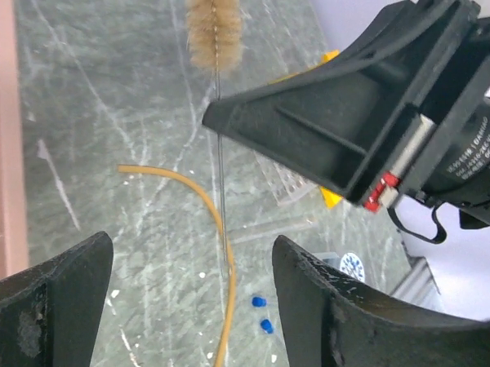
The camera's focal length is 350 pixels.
Question: If this photo were converted to a disparity image with closer points shown lighter, which would be darker, the brush at (215, 20) or the long tan rubber tube at (123, 167)?
Answer: The long tan rubber tube

Question: If a caption for this image read 'the brush at (215, 20) is on the left, the long tan rubber tube at (123, 167) is on the right', would the caption contain an error?
Answer: Yes

Question: Dragging the mouse pointer from the long tan rubber tube at (123, 167) to the brush at (215, 20) in this image, which way would it move, left or right?
Answer: Right

Question: If two balls were rolled at equal speed straight from the camera, one to the long tan rubber tube at (123, 167) and one to the brush at (215, 20), which object would be hit later, the brush at (215, 20) or the long tan rubber tube at (123, 167)?
Answer: The long tan rubber tube

